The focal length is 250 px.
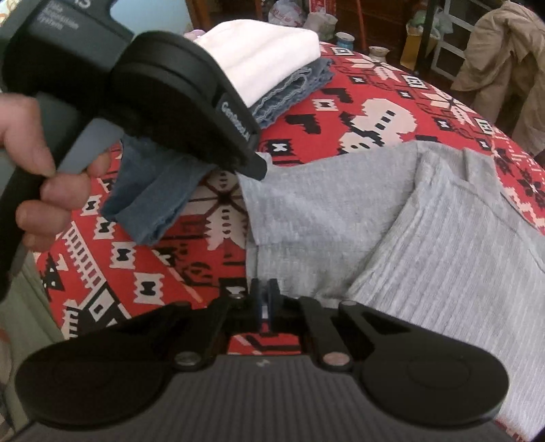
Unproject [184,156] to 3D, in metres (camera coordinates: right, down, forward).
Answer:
(-0.069, -0.060, 0.212)

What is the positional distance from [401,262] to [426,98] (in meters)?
0.265

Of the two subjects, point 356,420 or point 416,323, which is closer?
point 356,420

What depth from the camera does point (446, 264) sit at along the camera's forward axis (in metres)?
0.163

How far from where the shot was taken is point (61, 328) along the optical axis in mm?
173

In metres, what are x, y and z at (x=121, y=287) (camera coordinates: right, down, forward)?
(-0.122, 0.056, 0.190)

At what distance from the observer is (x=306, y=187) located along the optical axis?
208mm

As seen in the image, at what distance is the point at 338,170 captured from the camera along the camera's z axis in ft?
0.702

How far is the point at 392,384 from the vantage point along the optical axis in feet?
0.137

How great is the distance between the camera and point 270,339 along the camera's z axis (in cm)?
16.2

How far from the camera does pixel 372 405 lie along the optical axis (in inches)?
1.47

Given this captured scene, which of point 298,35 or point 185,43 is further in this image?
point 298,35

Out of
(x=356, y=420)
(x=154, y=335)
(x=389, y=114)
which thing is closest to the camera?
(x=356, y=420)

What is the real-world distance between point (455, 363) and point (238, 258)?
165mm

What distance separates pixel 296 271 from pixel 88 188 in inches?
5.75

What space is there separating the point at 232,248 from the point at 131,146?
0.549ft

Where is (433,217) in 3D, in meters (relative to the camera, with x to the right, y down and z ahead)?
(0.147, -0.006, 0.181)

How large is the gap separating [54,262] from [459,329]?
0.387m

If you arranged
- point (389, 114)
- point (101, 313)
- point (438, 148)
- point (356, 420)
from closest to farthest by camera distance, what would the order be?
point (356, 420) < point (101, 313) < point (438, 148) < point (389, 114)

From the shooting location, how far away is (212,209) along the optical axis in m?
0.216

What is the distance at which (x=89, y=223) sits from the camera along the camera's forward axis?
22.7cm

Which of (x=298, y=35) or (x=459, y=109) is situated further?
(x=459, y=109)

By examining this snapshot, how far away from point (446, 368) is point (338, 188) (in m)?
0.176
